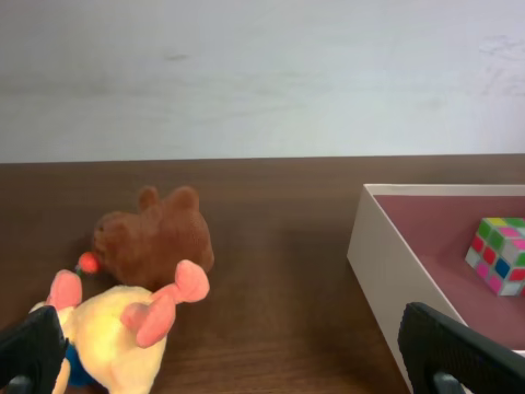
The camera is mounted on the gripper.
If a laser dot intended for the multicoloured puzzle cube located at [522, 257] fell on the brown plush, would the dot be off to the left or right of where it should be?
left

Which direction, left or right, would the multicoloured puzzle cube located at [522, 257] need to go to end up on the other side of the brown plush as seen by the camera?
left

